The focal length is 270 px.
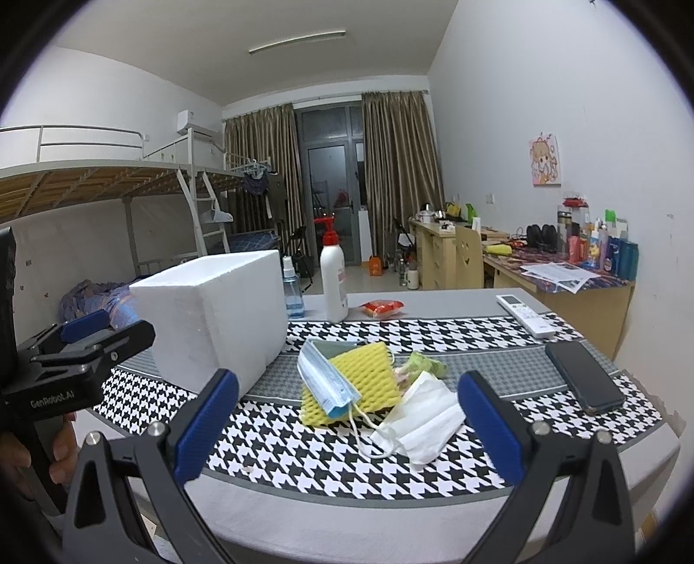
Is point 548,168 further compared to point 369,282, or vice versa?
point 369,282

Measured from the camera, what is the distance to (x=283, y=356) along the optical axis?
1.338 feet

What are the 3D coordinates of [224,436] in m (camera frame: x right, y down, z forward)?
(-0.139, 0.158, 0.246)

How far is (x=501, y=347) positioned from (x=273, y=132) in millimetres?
4313

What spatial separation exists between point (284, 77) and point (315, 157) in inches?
57.92

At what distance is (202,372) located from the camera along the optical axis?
292 millimetres

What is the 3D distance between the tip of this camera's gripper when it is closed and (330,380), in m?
0.143

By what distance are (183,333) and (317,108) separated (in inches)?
172.67

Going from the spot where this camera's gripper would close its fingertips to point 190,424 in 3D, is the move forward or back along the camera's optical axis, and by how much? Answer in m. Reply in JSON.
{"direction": "back", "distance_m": 0.061}

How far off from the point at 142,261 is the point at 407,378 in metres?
3.009

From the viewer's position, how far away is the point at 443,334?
0.436 meters

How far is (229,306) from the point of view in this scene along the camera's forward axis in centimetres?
28.4

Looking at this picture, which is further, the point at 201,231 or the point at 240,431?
the point at 201,231

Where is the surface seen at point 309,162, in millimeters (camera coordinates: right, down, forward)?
(-597, -2102, 3805)

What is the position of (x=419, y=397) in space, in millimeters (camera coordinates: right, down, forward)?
(76, 109, 262)

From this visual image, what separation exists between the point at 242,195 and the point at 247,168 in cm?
99.4

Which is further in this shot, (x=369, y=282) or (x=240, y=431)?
(x=369, y=282)

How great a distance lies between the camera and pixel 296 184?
3.734m

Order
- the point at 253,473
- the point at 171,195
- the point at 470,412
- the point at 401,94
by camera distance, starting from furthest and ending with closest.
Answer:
the point at 401,94
the point at 171,195
the point at 253,473
the point at 470,412

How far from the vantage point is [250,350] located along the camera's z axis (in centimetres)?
32.2

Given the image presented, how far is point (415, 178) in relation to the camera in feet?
11.685

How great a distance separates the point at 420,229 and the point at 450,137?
1.377 metres

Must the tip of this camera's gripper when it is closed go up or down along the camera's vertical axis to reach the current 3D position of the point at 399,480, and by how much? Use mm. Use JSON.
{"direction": "down", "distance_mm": 125}

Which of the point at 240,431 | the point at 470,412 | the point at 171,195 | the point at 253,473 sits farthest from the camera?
the point at 171,195

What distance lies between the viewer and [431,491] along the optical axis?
0.563ft

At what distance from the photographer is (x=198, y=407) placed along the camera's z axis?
0.077m

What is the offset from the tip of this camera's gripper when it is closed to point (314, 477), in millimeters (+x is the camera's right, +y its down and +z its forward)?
(-31, 128, 70)
